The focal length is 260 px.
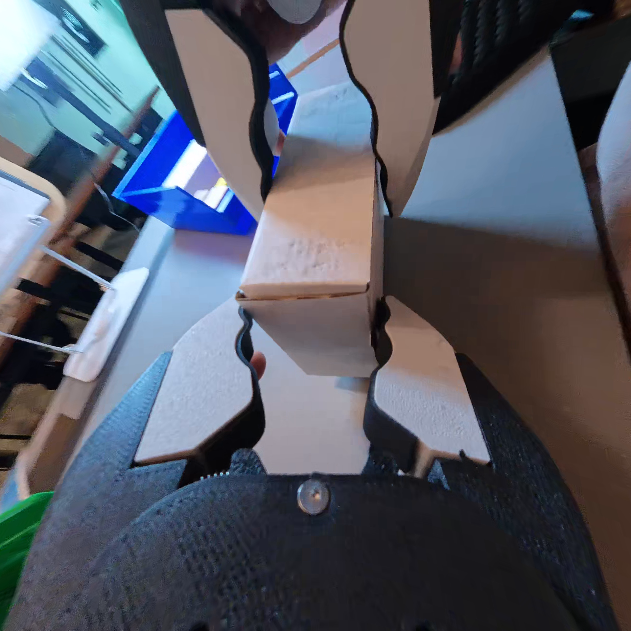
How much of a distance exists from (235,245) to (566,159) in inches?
13.65

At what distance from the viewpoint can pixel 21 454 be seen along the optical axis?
1.562ft

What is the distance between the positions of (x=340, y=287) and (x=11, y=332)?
1.69 metres

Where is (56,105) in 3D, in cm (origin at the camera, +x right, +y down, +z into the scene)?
(-351.3, -285.3, 359.3)

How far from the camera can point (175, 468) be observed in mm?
58

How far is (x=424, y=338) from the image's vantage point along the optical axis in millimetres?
97

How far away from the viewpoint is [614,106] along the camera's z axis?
14.8 cm

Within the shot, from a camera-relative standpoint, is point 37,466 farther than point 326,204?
Yes

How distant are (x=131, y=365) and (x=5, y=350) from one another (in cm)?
129.8

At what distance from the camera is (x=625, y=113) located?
140mm

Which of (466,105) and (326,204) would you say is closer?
(326,204)

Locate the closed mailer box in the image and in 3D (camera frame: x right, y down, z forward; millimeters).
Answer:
(317, 239), at (1, -31, 106)

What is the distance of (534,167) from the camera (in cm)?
19.0

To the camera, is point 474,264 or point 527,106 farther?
point 527,106

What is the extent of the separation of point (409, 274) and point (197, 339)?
16.7cm

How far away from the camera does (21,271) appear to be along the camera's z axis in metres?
0.39

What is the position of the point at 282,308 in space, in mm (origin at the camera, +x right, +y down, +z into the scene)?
(-14, -3, 109)

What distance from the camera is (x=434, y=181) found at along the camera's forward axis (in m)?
0.23

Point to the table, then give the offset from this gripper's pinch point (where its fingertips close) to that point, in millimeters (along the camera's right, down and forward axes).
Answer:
(191, 269), offset (-197, -63, 277)
